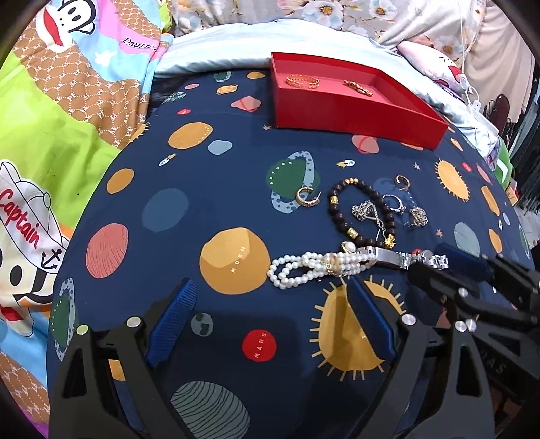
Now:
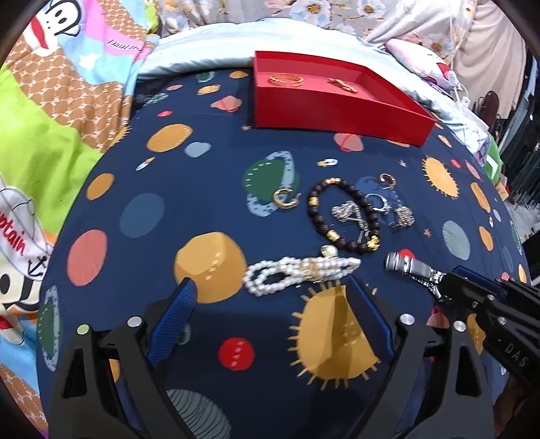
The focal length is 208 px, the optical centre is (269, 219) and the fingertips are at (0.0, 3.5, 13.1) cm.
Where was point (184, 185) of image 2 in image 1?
[207, 182]
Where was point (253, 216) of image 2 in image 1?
[277, 213]
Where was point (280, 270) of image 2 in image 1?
[304, 265]
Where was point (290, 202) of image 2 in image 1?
[312, 200]
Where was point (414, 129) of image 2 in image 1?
[427, 132]
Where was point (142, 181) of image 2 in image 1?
[164, 176]
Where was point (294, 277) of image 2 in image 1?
[316, 271]
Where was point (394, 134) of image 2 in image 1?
[408, 137]
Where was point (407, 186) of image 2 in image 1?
[421, 188]
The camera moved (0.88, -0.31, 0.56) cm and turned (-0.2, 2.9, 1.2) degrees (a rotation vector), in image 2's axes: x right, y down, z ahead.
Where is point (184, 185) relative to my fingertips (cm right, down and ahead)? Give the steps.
Match in image 1: (207, 182)
Lens distortion: too large to triangulate
Estimated depth ≈ 15.9 cm
Right of the camera ≈ -7.0 cm
Down from the camera ≈ -2.8 cm
From the fingertips = (right, down, depth) − fingertips = (-7.0, -2.8, 15.9) − (0.0, 3.5, 13.1) = (-7.0, -6.3, 2.8) cm
Between the fingers? no
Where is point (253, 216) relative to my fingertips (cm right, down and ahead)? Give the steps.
Match in image 1: (277, 213)
Lens distortion: small
Without the rotation = (277, 213) rotated by (0.2, -2.9, -1.2) degrees = (266, 212)
Parallax in x = 266 − 253 = 13 px
Pixels from centre = 266 − 269 = -3 px
Depth = (focal length × move right − pixels from centre × move ahead) / parallax = (208 × 0.88 − (-3) × 0.56) / 13 = (183.04 − (-1.68)) / 13 = 184.72 / 13 = 14.2 cm
Right of the camera = (x − centre x) × depth / focal length = (253 − 269) × 14.2 / 208 = -1.1 cm
Down from the camera = (y − centre y) × depth / focal length = (216 − 219) × 14.2 / 208 = -0.2 cm
From the fingertips = (right, down, depth) − fingertips = (-1.1, -0.2, 14.2) − (0.0, 3.5, 13.1) = (-1.1, -3.7, 1.1) cm
Between the fingers? no
